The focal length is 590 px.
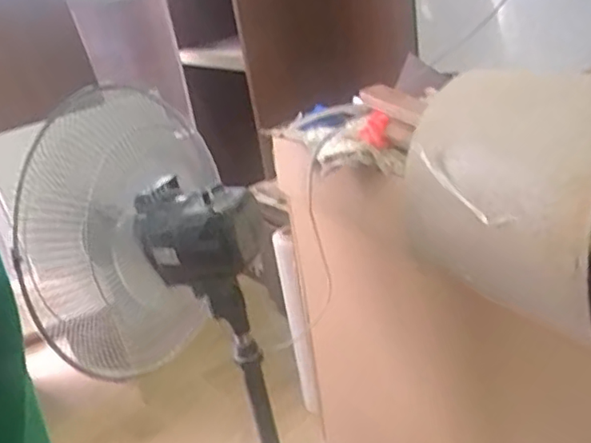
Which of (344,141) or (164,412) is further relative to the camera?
(164,412)

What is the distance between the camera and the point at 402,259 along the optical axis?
2.889ft

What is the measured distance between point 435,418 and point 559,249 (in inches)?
23.68

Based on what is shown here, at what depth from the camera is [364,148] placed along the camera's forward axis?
83.1 centimetres

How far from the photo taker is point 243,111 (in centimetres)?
189.2

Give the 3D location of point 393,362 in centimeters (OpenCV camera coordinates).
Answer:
(18.6, 26.7, 109.7)

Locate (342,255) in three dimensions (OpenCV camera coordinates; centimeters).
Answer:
(8.5, 6.1, 104.6)

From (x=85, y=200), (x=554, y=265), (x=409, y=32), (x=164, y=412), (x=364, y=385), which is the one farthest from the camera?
(x=164, y=412)

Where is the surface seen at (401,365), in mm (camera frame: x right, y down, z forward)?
(198, 268, 1081)

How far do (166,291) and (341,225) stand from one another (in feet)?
1.017

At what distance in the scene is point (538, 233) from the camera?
604 millimetres

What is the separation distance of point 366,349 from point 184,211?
0.527 meters

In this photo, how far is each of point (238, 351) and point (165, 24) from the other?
1.626 meters

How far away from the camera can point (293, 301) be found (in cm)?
133.3

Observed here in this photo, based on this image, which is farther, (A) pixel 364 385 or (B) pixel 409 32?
(B) pixel 409 32

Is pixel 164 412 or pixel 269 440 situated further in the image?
pixel 164 412

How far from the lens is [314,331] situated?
1270 mm

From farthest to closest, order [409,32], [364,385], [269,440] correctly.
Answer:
[409,32] → [364,385] → [269,440]

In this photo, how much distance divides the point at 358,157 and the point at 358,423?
2.291 ft

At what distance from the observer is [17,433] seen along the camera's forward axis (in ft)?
1.069

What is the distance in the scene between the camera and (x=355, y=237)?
3.193 ft

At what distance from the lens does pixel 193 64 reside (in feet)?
6.343

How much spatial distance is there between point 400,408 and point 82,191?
740 mm
